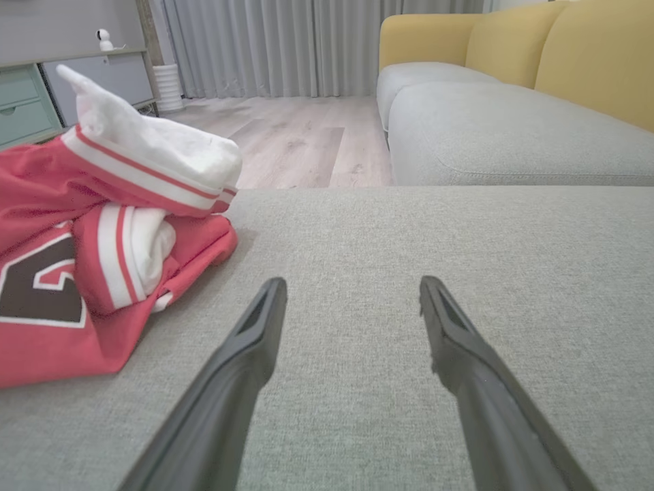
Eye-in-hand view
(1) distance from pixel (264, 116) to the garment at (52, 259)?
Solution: 8.9ft
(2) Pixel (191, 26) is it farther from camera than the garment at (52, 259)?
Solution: yes
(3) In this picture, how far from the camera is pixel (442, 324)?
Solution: 0.3ft
